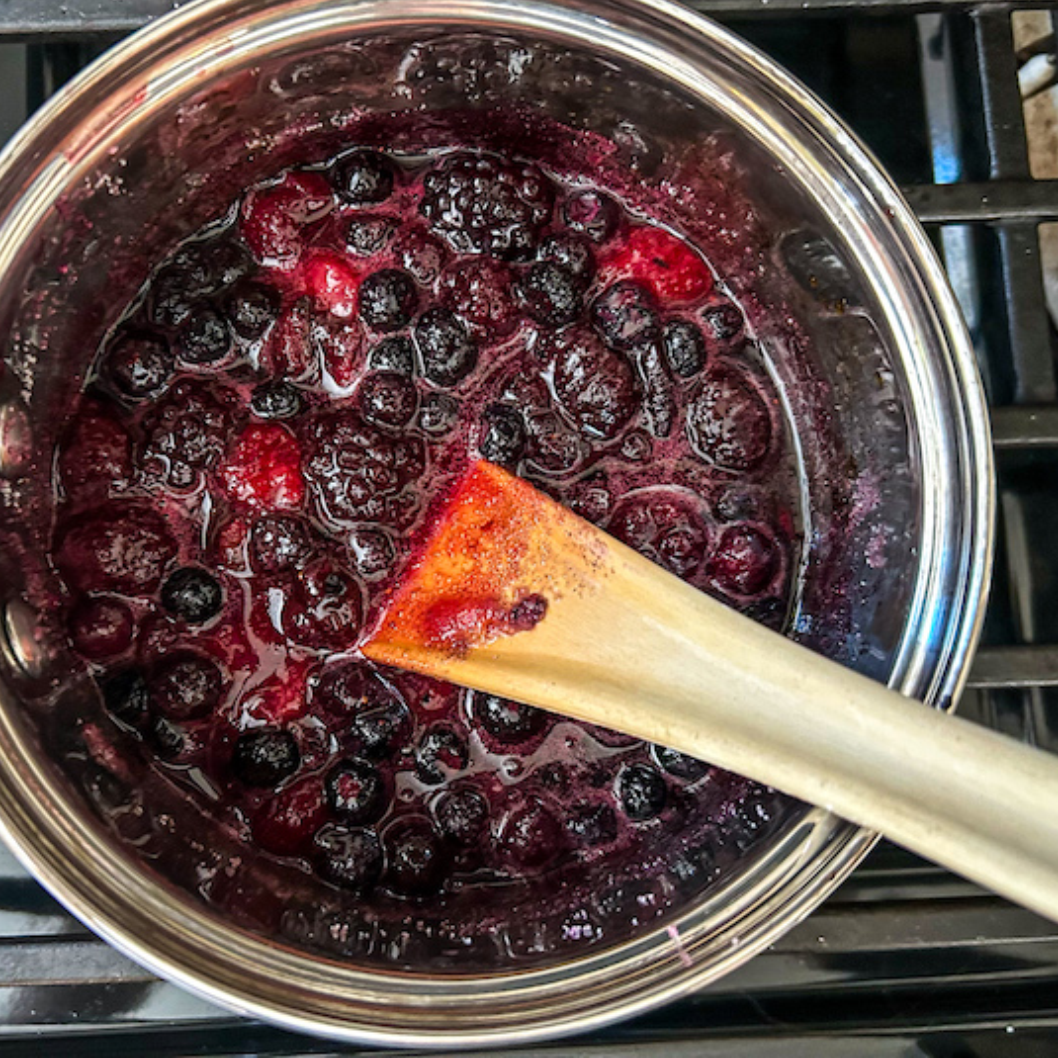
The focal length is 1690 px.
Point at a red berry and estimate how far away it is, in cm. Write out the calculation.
Pixel: (661, 265)
Edge pixels: (619, 248), (708, 287)
Span in the image = √((708 - 619)² + (287 - 248)²) = 97 px
Actual span ≈ 1.8 cm
Distance from the camera = focal length × actual span / span in the image = 1690 × 1.8 / 97 = 31.4 cm
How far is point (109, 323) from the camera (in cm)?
30.2
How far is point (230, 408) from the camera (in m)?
0.300
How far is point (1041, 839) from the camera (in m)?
0.228
